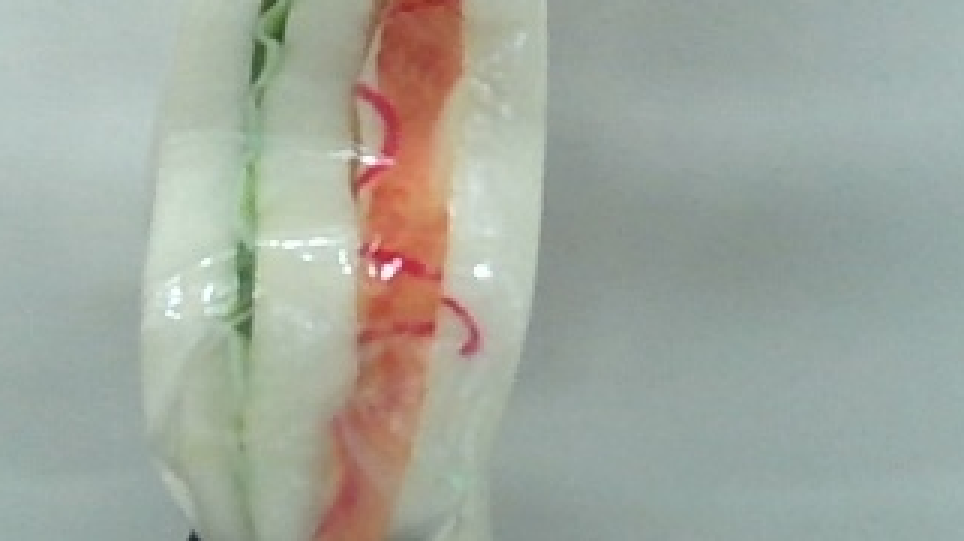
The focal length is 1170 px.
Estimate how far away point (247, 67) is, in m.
0.137
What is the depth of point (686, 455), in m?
0.302
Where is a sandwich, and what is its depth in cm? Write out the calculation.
Position in the image: (349, 214)
Edges: (146, 288), (522, 322)
Size in pixels = sqrt((522 - 146)^2 + (322 - 288)^2) = 378 px
True size ≈ 4.1 cm
Distance from the camera = focal length * true size / size in pixels = 1170 * 4.1 / 378 = 12.7 cm
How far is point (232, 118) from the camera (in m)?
0.133
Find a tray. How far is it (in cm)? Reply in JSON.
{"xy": [947, 1], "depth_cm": 26.5}
